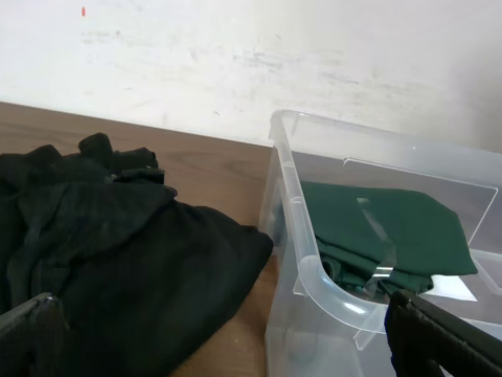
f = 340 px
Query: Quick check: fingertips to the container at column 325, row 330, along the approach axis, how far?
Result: about 5.9 cm
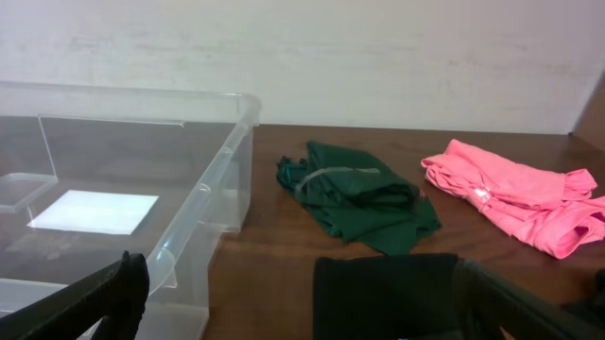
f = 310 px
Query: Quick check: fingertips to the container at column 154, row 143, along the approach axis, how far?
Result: about 28.5 cm
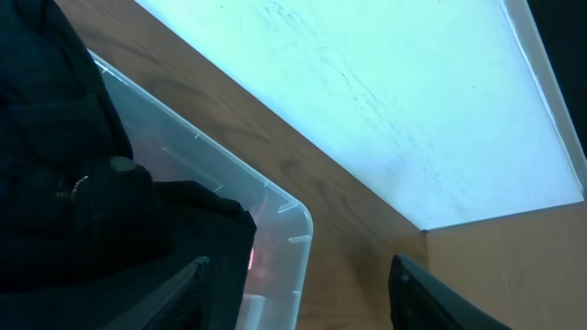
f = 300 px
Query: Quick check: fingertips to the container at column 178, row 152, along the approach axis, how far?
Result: about 17.7 cm
